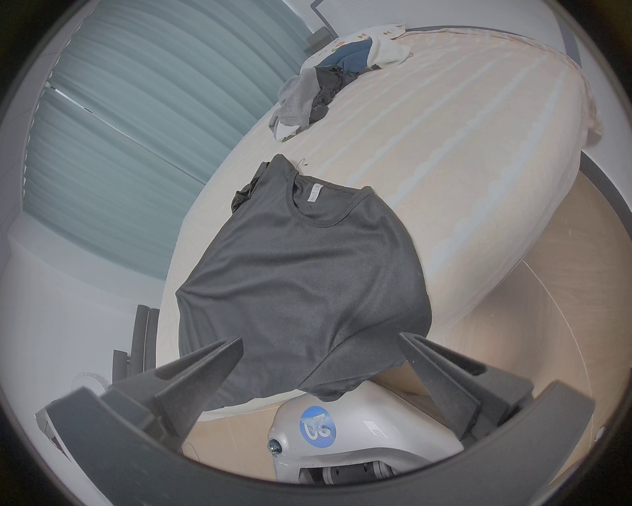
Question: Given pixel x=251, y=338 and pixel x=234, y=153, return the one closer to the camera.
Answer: The closer one is pixel x=251, y=338.

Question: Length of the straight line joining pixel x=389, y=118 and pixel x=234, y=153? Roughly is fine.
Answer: ~1000 millimetres

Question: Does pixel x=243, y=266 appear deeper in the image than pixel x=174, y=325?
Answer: Nope.

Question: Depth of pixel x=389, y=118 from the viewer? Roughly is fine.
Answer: Estimated at 226 millimetres.

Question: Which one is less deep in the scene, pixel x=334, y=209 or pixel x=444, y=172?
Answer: It looks like pixel x=444, y=172 is nearer.

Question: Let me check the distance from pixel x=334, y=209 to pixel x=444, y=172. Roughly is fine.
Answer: About 138 millimetres, straight-line.

